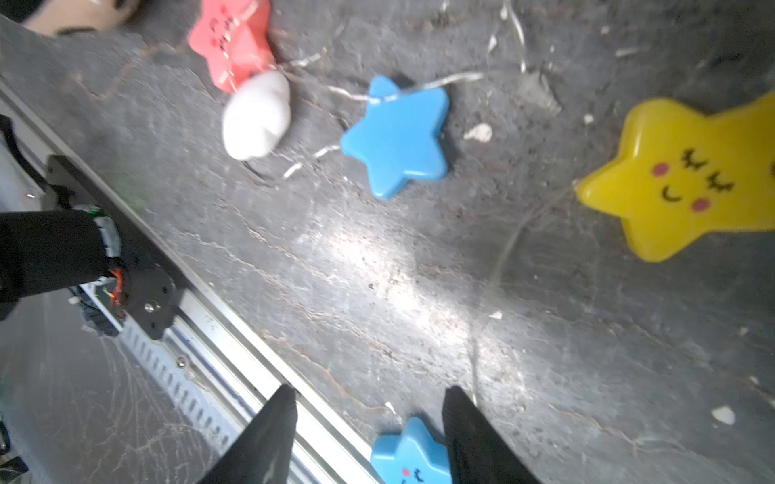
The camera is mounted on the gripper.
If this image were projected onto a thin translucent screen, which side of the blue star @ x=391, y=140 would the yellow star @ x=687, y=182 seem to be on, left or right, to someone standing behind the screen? left
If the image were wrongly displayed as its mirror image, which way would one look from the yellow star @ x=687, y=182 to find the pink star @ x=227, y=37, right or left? right
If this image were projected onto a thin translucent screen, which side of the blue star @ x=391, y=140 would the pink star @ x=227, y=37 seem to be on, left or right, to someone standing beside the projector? left
